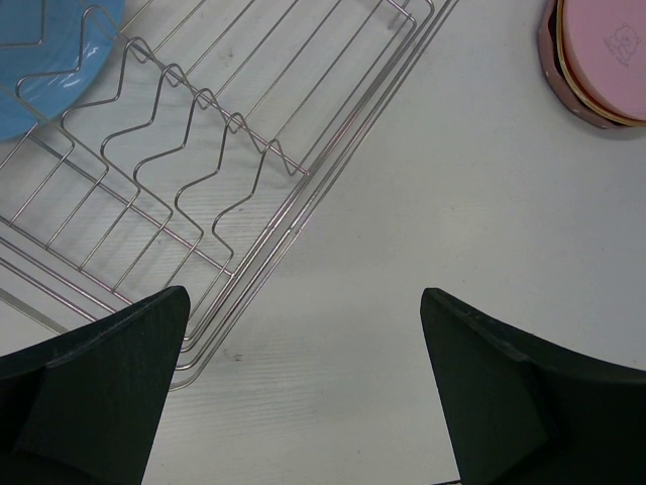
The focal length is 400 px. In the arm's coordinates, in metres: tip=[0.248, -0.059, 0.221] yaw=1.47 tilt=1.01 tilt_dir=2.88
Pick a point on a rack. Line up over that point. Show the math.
Rack: pixel (169, 179)
Going straight down, the gripper lands at: (255, 293)
Error right in the picture ~ -0.076 m
Error up in the picture ~ 0.096 m
Picture right, in the arm's axes = (cos(yaw), sin(yaw)) = (cos(1.47), sin(1.47)) = (0.101, 0.995)
Picture up, in the arm's axes = (-sin(yaw), cos(yaw)) = (-0.995, 0.101)
Move = error right * picture right + error up * picture up = -0.076 * (0.101, 0.995) + 0.096 * (-0.995, 0.101) = (-0.103, -0.066) m
New position = tip + move = (0.248, -0.059) + (-0.103, -0.066) = (0.145, -0.125) m
Length of the move = sqrt((-0.103)**2 + (-0.066)**2) = 0.122 m
Lined up already (within 0.02 m)? 0.122 >= 0.02, so no
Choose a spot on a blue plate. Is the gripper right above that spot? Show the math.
Blue plate: pixel (25, 56)
Going straight down, the gripper lands at: (255, 293)
Error right in the picture ~ -0.182 m
Error up in the picture ~ 0.178 m
Picture right, in the arm's axes = (cos(yaw), sin(yaw)) = (cos(1.47), sin(1.47)) = (0.101, 0.995)
Picture up, in the arm's axes = (-sin(yaw), cos(yaw)) = (-0.995, 0.101)
Move = error right * picture right + error up * picture up = -0.182 * (0.101, 0.995) + 0.178 * (-0.995, 0.101) = (-0.195, -0.163) m
New position = tip + move = (0.248, -0.059) + (-0.195, -0.163) = (0.053, -0.222) m
Length of the move = sqrt((-0.195)**2 + (-0.163)**2) = 0.254 m
Lined up (within 0.02 m)? 0.254 >= 0.02, so no
